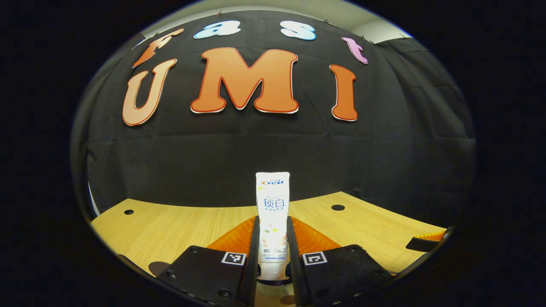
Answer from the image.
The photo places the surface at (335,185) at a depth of 606 mm.
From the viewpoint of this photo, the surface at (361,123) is 586 mm away.
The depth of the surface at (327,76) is 489 mm.
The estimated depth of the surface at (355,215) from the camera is 390 mm.
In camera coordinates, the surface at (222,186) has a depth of 473 mm.
